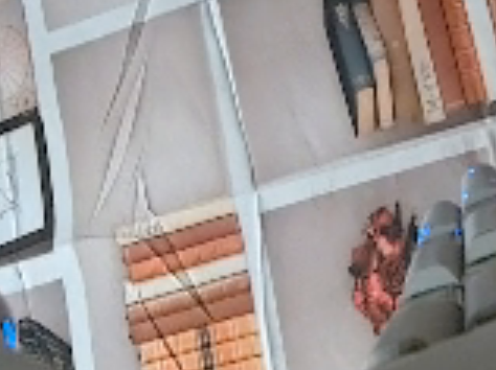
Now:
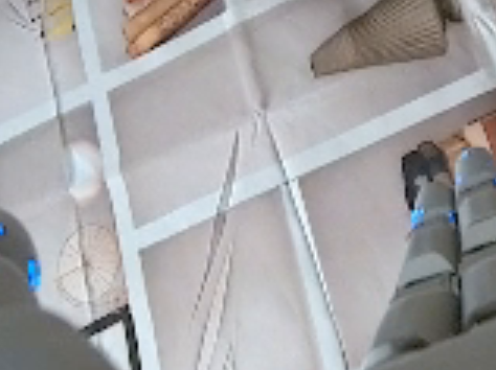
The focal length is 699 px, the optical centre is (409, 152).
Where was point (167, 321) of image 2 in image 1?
[78, 125]
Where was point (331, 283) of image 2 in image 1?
[245, 102]
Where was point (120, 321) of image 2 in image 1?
[29, 123]
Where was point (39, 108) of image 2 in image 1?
out of view
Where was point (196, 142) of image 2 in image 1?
out of view
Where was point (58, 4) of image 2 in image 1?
out of view
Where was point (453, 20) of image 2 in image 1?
out of view
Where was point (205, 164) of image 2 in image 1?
out of view
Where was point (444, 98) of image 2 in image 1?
out of view
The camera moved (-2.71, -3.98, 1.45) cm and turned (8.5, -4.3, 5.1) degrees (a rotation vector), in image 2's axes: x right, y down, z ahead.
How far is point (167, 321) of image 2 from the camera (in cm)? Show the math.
Same point in image 1: (78, 125)
Lens distortion: small, but non-square pixels can throw off triangulation
Depth by eye ~ 58.2 cm
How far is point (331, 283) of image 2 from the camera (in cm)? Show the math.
Same point in image 1: (245, 102)
Lens distortion: small, but non-square pixels can throw off triangulation
Depth by eye ~ 55.3 cm
